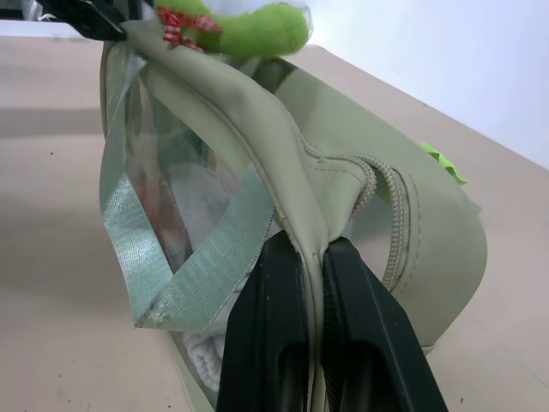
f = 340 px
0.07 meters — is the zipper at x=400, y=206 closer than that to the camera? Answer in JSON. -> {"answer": false}
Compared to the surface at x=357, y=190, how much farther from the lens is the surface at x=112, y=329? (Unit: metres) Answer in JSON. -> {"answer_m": 0.112}
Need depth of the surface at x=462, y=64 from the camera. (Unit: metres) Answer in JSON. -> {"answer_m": 0.564}
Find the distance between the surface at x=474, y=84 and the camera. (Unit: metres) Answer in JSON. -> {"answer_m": 0.556}
